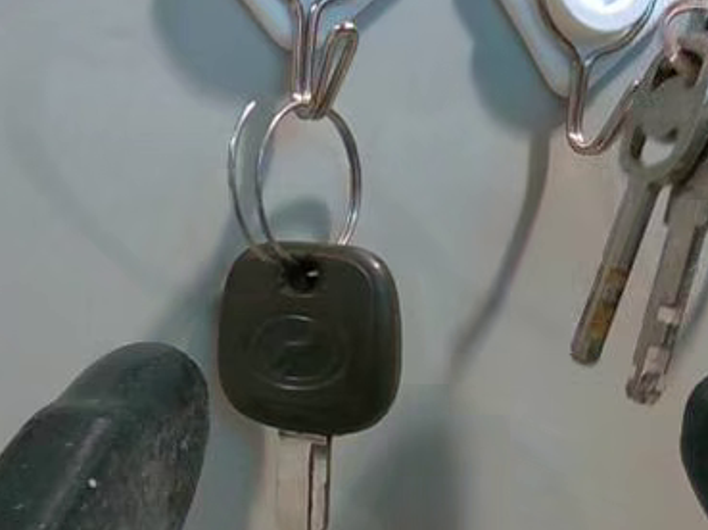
The point at column 323, row 488 is at a depth of 5.7 inches.
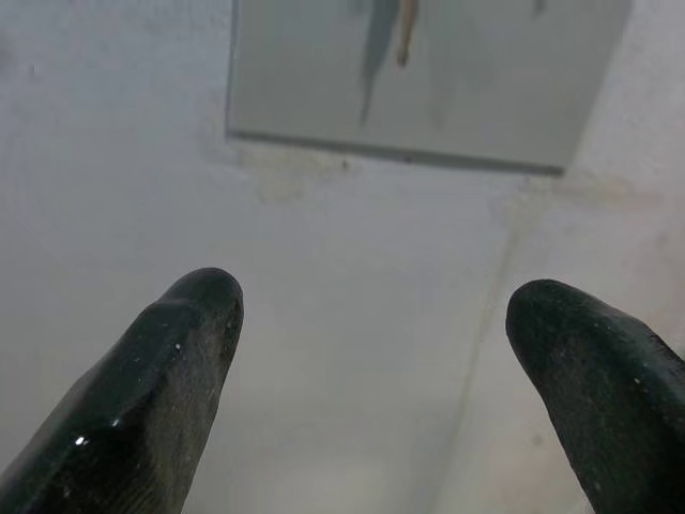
The point at column 524, row 18 is at a depth of 12.4 inches.
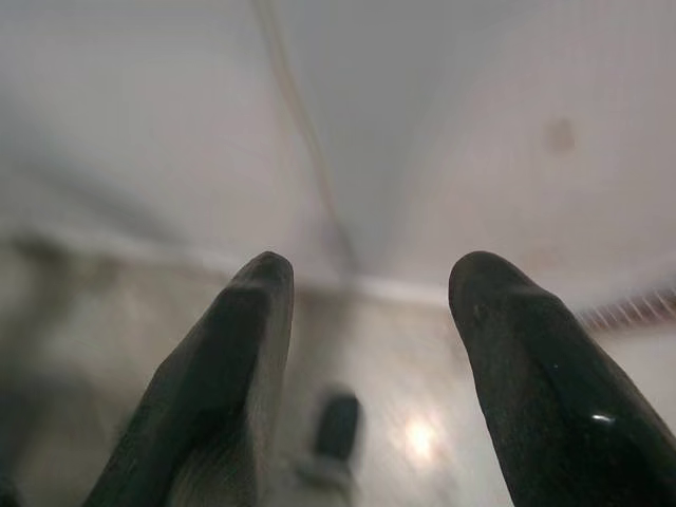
The point at column 231, row 304 is at a depth of 2.8 inches.
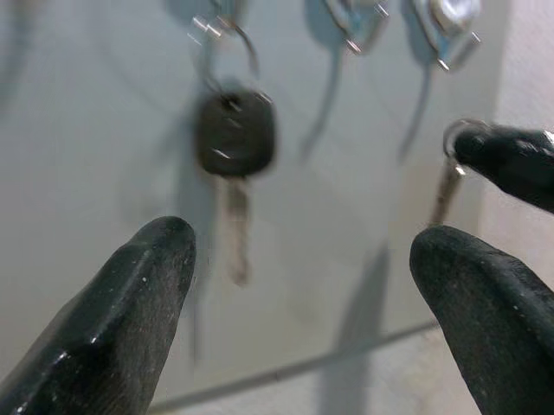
The point at column 351, row 162 is at a depth of 7.0 inches.
